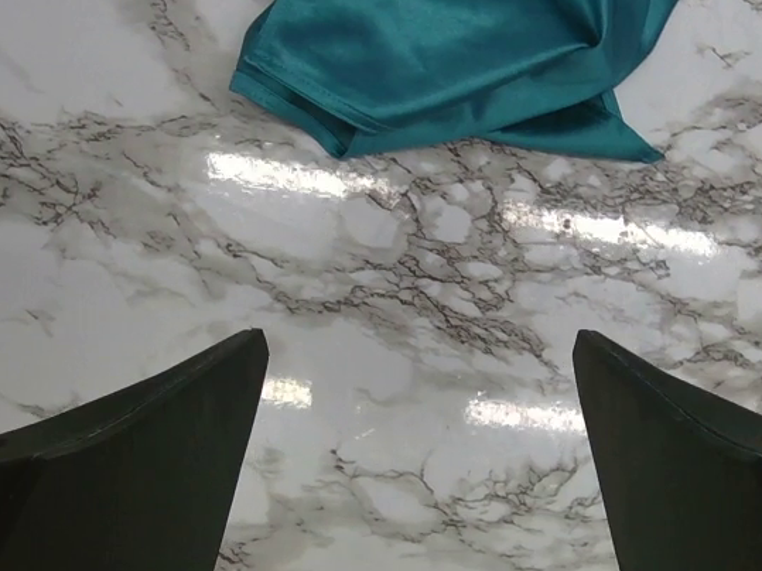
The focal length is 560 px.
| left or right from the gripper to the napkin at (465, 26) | right |
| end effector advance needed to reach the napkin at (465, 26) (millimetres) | 182 |
